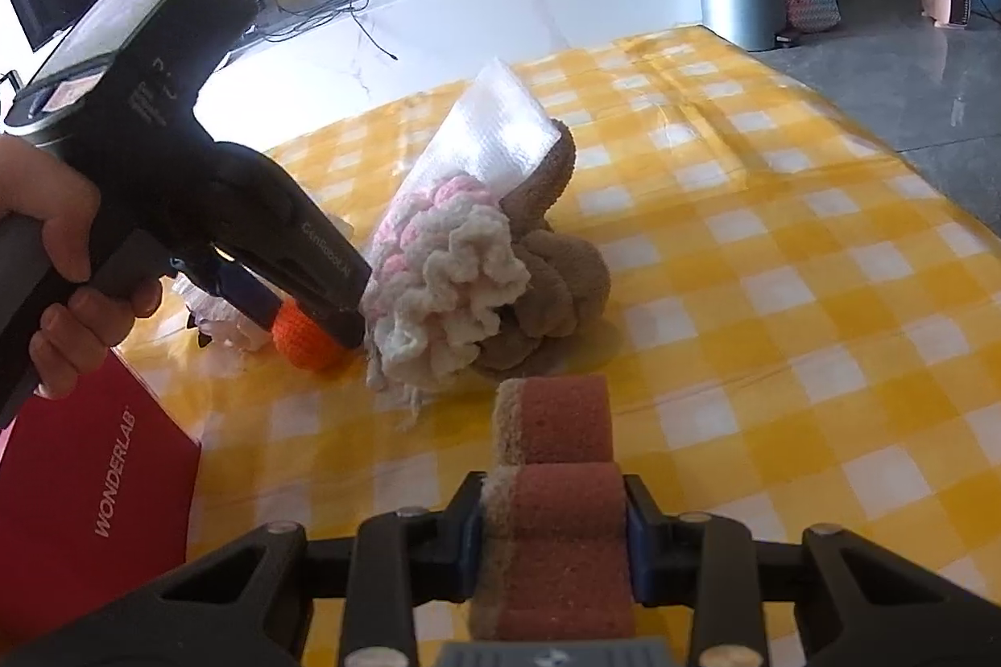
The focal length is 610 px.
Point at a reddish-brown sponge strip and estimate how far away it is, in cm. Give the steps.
Position in the image: (544, 419)
Opposite edges: (494, 422), (610, 418)
Size in the image = sqrt((610 - 494)**2 + (422 - 418)**2) = 116 px
Physical size ~ 2.9 cm
Distance from the camera = focal length * physical size / size in the image = 610 * 2.9 / 116 = 15.2 cm
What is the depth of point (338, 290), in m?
0.223
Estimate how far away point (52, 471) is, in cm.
16.6
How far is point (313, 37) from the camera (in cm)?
142.4
